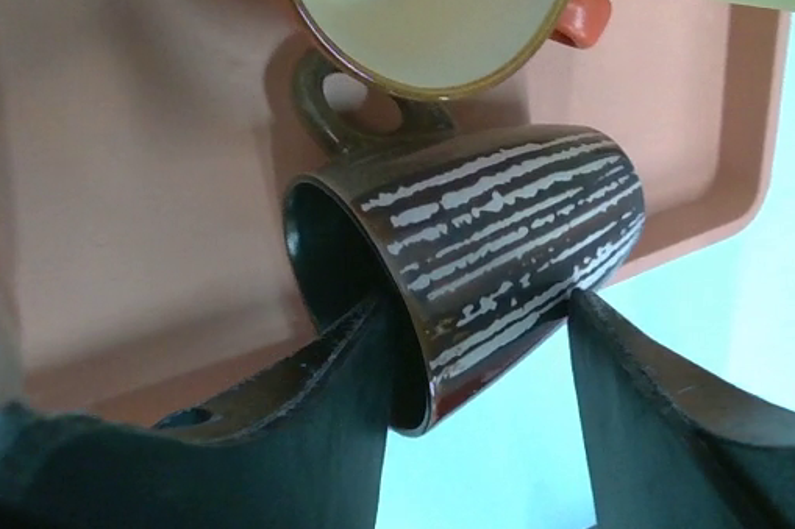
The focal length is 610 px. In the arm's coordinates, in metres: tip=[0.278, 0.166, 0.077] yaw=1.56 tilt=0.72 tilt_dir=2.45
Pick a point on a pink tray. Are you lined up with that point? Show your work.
Pink tray: pixel (144, 142)
Going straight down, the gripper lands at: (481, 305)
Gap right in the picture ≈ -0.066 m
Gap up in the picture ≈ 0.037 m
Picture right, in the arm's axes = (cos(yaw), sin(yaw)) = (cos(1.56), sin(1.56)) = (0.011, 1.000)
Picture up, in the arm's axes = (-sin(yaw), cos(yaw)) = (-1.000, 0.011)
Move = gap right × picture right + gap up × picture up = -0.066 × (0.011, 1.000) + 0.037 × (-1.000, 0.011) = (-0.038, -0.066) m
Goal = tip + move = (0.278, 0.166) + (-0.038, -0.066) = (0.240, 0.100) m
Length of the move = √((-0.038)² + (-0.066)²) = 0.076 m
Lined up (within 0.02 m)? 0.076 ≥ 0.02, so no
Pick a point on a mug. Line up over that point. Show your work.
Mug: pixel (481, 225)
Going straight down, the gripper lands at: (481, 305)
Gap right in the picture ≈ -0.007 m
Gap up in the picture ≈ 0.026 m
Picture right, in the arm's axes = (cos(yaw), sin(yaw)) = (cos(1.56), sin(1.56)) = (0.011, 1.000)
Picture up, in the arm's axes = (-sin(yaw), cos(yaw)) = (-1.000, 0.011)
Move = gap right × picture right + gap up × picture up = -0.007 × (0.011, 1.000) + 0.026 × (-1.000, 0.011) = (-0.026, -0.007) m
Goal = tip + move = (0.278, 0.166) + (-0.026, -0.007) = (0.252, 0.159) m
Length of the move = √((-0.026)² + (-0.007)²) = 0.027 m
Lined up to begin with (within 0.02 m)? 0.027 ≥ 0.02, so no
